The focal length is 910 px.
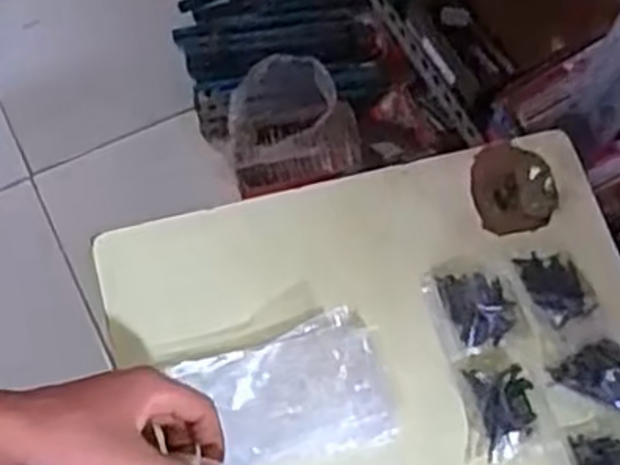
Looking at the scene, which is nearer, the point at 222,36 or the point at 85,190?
the point at 85,190

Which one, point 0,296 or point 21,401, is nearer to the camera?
point 21,401

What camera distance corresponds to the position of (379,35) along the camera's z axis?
1.638 metres

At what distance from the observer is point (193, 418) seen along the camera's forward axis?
55.5 cm

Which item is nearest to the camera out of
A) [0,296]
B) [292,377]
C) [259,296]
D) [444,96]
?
[292,377]

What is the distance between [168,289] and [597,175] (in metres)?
0.513

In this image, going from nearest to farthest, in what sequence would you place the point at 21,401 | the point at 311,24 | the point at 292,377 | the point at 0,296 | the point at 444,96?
the point at 21,401 < the point at 292,377 < the point at 444,96 < the point at 0,296 < the point at 311,24

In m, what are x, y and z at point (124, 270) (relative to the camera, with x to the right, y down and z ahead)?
(-0.144, 0.030, 0.704)

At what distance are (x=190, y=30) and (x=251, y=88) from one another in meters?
0.242

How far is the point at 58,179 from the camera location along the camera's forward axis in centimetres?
153.7

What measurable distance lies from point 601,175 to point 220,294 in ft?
1.585

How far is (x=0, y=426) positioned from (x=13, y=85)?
131.1 centimetres

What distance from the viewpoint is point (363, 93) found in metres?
1.657

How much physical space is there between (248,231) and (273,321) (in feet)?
0.262

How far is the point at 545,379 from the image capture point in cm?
68.1

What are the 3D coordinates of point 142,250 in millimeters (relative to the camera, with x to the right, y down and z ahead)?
(-132, 14, 714)

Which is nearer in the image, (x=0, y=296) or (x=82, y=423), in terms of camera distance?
(x=82, y=423)

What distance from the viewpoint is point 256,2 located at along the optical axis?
1677 millimetres

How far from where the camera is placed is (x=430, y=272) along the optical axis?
0.717 m

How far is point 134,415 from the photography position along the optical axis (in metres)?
0.522

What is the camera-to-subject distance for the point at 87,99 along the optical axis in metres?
1.680

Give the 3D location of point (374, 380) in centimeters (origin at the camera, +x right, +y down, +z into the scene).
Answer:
(4.5, 10.5, 64.8)

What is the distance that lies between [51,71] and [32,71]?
0.115ft
